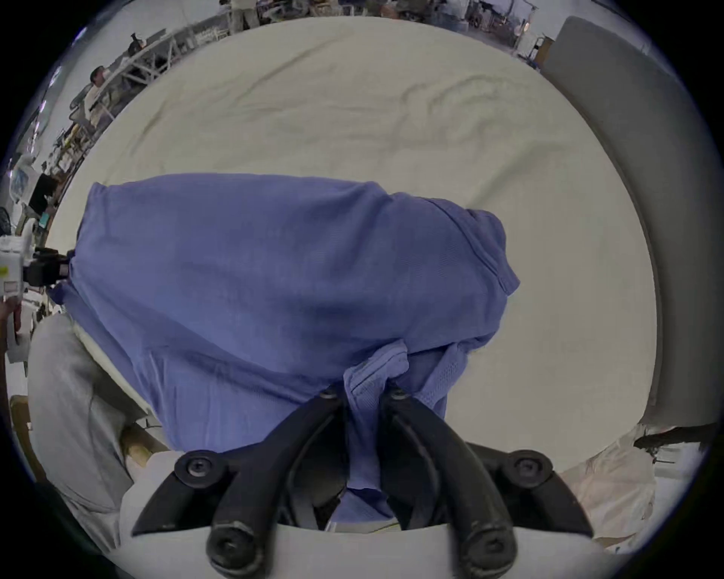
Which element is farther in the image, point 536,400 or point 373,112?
point 373,112

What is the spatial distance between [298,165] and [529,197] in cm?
21.6

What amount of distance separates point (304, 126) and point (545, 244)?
0.253 metres

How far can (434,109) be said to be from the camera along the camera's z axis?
0.175 m

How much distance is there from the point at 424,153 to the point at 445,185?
0.037 meters

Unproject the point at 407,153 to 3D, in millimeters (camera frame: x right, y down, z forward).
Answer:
(39, -115, 155)

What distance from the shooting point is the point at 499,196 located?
15.4cm

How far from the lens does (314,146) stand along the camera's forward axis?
154mm

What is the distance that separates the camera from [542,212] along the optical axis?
154mm

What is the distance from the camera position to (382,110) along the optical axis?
6.66 inches

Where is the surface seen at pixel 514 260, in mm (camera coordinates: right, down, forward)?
(126, -24, 148)

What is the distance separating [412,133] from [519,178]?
0.118 metres

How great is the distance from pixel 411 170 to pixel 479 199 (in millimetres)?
62

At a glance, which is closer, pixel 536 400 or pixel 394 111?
pixel 536 400

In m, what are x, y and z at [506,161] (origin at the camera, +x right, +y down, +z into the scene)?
(0.150, -0.133, 0.163)

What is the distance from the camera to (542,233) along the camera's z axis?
0.152 meters

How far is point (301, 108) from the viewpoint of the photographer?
0.549 ft

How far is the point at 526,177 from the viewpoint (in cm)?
16.1

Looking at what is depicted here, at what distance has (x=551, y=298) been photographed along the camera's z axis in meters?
0.146

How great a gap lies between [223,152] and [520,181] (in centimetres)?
29.6
